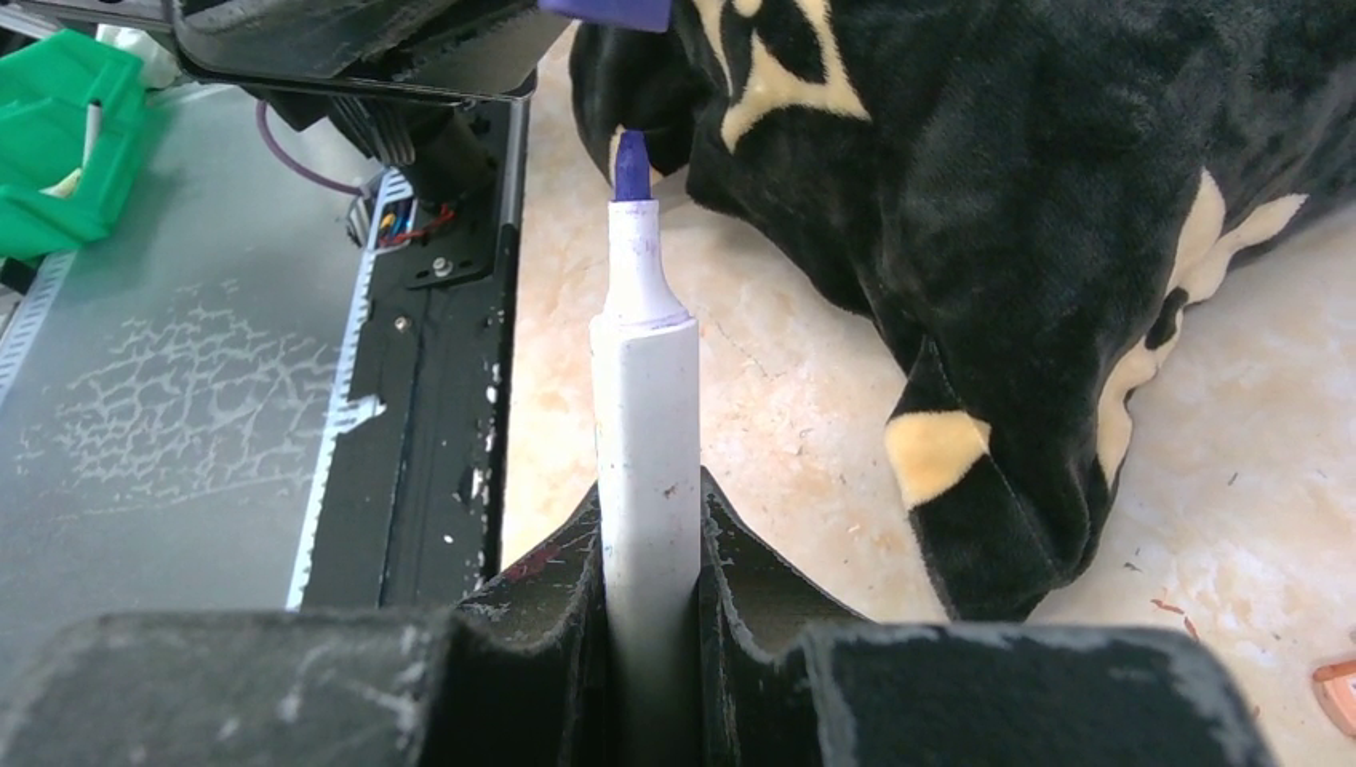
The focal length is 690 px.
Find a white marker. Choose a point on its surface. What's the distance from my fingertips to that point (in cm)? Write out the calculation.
Where the fingertips would meet: at (659, 483), depth ≈ 14.9 cm
White marker: at (642, 331), depth ≈ 7.4 cm
Ahead = object depth − fingertip depth = 7.4 − 14.9 = -7.5 cm
Right of the fingertips ≈ 0.0 cm
Down from the fingertips ≈ -2.6 cm
Distance = √(ahead² + right² + down²) = √((-7.5)² + 0.0² + (-2.6)²) = 7.9 cm
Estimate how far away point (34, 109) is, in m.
0.65
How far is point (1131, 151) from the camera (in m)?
0.23
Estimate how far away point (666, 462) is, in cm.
8.0
